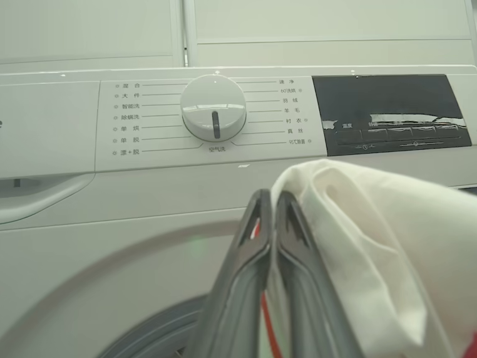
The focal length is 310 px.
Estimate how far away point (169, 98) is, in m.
0.25
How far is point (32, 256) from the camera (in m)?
0.21
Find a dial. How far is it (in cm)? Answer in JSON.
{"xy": [212, 98], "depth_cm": 24.1}
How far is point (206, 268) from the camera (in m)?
0.24
